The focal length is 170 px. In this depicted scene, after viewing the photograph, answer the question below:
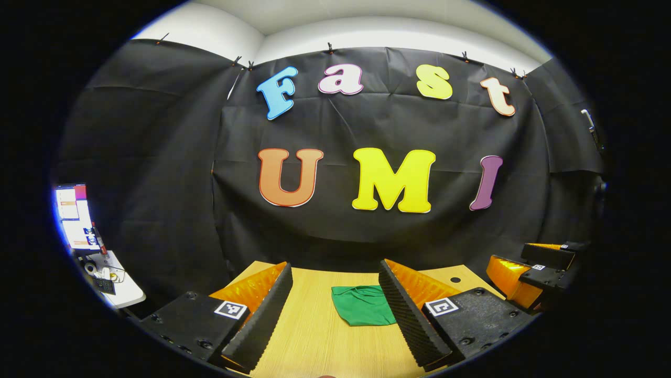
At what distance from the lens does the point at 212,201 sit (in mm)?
662

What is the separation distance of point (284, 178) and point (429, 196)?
61.2 cm

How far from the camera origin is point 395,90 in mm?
568

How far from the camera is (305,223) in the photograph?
675 mm

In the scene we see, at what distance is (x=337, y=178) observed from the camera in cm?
64.9

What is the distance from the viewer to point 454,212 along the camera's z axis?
59.8 centimetres

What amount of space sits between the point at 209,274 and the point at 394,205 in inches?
39.43

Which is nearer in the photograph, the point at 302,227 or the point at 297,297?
the point at 297,297

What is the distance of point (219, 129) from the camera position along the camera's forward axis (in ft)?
2.046

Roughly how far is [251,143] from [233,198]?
297 millimetres

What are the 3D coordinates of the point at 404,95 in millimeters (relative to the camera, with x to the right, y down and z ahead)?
(298, -469, 565)

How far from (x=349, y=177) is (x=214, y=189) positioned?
638 mm

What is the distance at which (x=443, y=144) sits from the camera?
57.4 cm

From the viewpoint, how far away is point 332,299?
18.87 inches

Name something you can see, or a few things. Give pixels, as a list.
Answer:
- small white side table (118, 291)
- light wooden table (314, 341)
- lit monitor (71, 215)

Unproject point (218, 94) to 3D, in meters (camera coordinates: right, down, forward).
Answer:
(-0.589, -0.560, 0.556)
